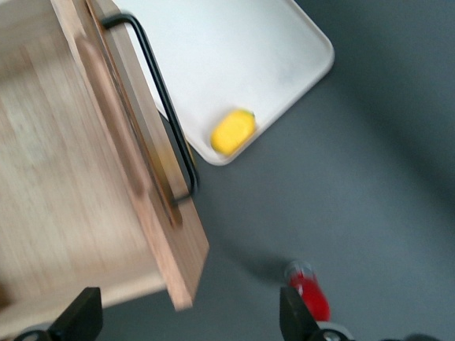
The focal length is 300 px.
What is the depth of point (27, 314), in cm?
29.3
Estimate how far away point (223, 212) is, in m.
0.533
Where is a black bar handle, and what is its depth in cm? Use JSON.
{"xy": [111, 21], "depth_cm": 22.6}
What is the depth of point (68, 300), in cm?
29.2
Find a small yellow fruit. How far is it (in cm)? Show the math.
Pixel: (235, 129)
Opposite edges: (215, 149), (251, 112)
Size in the image = sqrt((251 - 215)^2 + (149 - 112)^2) = 52 px
Real size: about 7.9 cm
Depth = focal length * real size / size in the image = 300 * 7.9 / 52 = 45.6 cm
